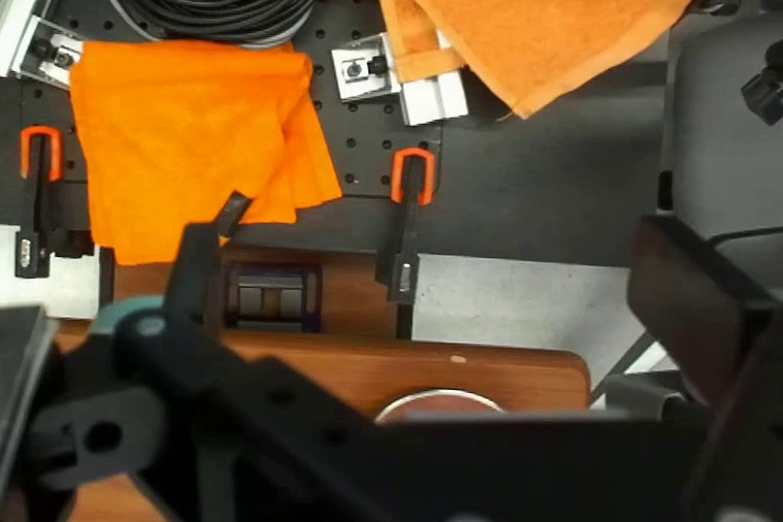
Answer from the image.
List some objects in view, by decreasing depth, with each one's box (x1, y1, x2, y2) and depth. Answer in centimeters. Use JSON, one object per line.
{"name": "black orange clamp", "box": [14, 126, 64, 279], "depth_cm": 54.2}
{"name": "orange cloth", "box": [69, 41, 341, 265], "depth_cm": 52.1}
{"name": "black orange clamp", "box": [376, 148, 436, 337], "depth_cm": 51.7}

